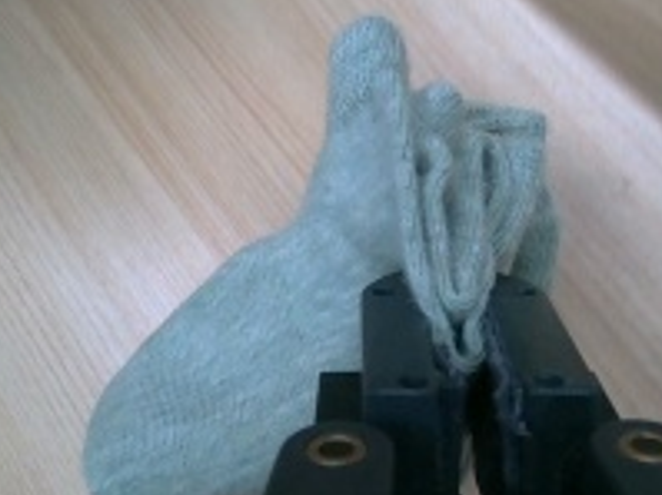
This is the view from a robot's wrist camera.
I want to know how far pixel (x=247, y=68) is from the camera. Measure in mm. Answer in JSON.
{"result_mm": 179}
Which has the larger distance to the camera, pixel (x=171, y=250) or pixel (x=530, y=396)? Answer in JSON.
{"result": "pixel (x=171, y=250)"}
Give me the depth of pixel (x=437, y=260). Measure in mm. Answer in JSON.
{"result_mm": 88}
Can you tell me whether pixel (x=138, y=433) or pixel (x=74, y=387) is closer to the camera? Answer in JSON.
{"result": "pixel (x=138, y=433)"}
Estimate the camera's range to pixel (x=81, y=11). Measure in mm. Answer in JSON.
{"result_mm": 199}
